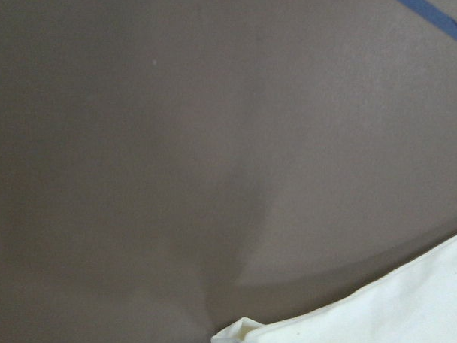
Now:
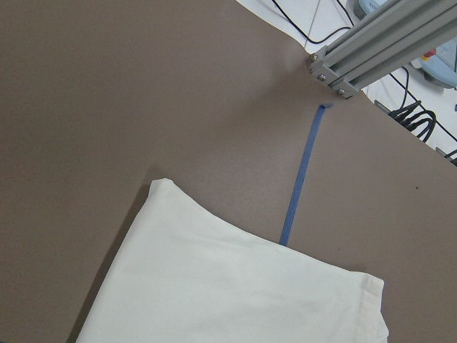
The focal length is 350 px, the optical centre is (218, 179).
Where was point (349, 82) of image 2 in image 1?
out of view
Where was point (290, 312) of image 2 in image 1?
out of view
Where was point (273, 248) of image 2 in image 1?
out of view
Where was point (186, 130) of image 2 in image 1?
out of view
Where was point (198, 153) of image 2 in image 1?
out of view
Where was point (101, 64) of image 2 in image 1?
out of view
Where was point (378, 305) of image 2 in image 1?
out of view
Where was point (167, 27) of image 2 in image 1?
out of view
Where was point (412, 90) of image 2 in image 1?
out of view
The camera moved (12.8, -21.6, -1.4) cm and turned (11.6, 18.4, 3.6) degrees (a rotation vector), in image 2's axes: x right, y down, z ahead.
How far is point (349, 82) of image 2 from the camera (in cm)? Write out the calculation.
Same point in image 1: out of view, so can't triangulate
Depth by eye: about 42.6 cm
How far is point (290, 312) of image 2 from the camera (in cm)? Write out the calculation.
Same point in image 1: out of view, so can't triangulate
Depth by eye: about 34.4 cm
